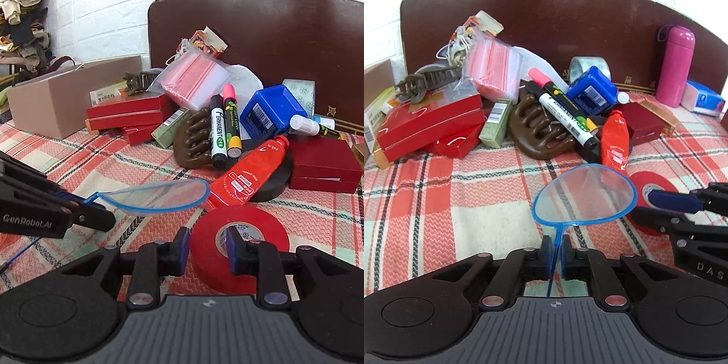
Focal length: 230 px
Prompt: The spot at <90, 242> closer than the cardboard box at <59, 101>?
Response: Yes.

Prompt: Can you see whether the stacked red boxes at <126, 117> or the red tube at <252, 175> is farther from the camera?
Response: The stacked red boxes.

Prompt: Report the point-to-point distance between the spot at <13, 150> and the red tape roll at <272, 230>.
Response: 19.7 inches.

